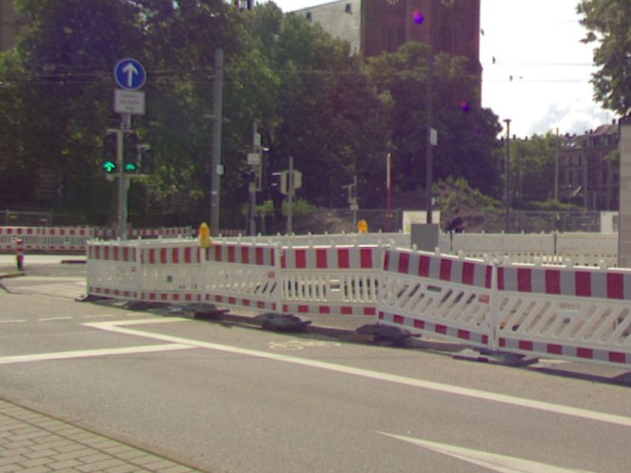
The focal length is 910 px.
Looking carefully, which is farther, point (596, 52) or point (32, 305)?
point (596, 52)

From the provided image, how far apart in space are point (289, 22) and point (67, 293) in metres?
47.9

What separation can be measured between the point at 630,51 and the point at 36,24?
3758 centimetres

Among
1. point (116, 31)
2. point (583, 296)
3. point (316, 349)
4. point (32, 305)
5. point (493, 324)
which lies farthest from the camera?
point (116, 31)

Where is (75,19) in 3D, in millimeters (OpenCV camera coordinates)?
(-13637, -12397, 56731)

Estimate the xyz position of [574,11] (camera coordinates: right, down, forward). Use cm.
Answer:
(1635, -1397, 5560)

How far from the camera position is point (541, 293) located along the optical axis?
920 centimetres

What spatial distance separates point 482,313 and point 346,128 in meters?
47.6

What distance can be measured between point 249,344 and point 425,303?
21.4 feet

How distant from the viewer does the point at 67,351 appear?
1125cm

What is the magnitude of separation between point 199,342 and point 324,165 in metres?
51.0

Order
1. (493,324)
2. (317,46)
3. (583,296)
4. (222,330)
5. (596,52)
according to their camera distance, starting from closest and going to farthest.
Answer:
(583,296) < (222,330) < (493,324) < (596,52) < (317,46)

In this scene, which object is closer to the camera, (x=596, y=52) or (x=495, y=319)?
(x=495, y=319)

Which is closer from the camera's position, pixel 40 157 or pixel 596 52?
pixel 596 52

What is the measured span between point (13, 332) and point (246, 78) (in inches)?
1802

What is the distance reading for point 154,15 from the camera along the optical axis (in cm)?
6063

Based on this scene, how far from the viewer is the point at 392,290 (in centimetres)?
1832

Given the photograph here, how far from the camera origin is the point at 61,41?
5608cm

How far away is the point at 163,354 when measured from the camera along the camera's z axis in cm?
1072

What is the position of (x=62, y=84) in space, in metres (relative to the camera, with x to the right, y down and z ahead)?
(-14.61, -8.88, 58.15)

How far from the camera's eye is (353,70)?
215ft

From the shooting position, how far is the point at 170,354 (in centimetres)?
1083

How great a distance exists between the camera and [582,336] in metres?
12.5
